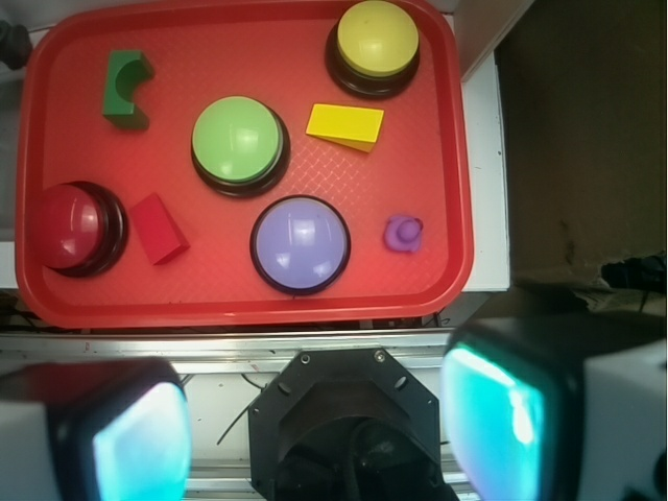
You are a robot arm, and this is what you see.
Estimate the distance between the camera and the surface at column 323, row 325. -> About 29.4 cm
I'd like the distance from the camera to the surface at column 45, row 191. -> About 26.9 cm
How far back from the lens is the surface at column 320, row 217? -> About 26.6 cm
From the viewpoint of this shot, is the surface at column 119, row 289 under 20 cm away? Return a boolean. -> False
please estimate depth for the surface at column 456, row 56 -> About 29.7 cm
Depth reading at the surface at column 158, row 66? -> About 30.5 cm
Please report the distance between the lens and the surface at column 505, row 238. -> About 30.6 cm
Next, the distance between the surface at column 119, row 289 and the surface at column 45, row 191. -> About 10.1 cm
